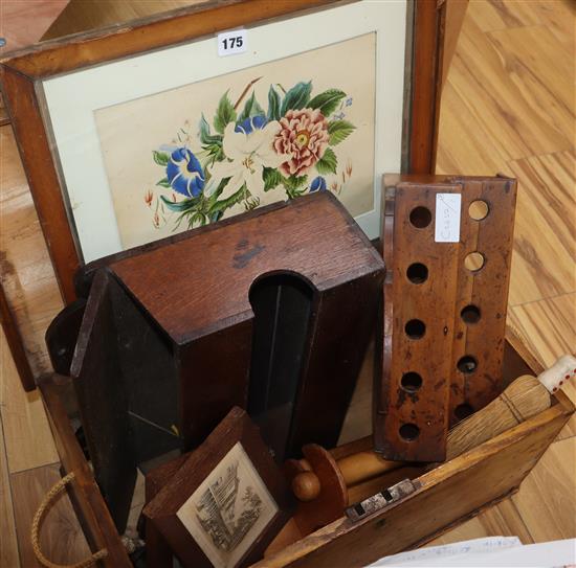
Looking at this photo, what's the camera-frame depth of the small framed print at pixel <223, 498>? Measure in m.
1.24
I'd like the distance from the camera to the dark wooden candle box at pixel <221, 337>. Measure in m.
1.16
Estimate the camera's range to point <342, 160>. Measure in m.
1.32
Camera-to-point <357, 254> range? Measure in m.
1.21
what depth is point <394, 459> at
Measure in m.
1.26
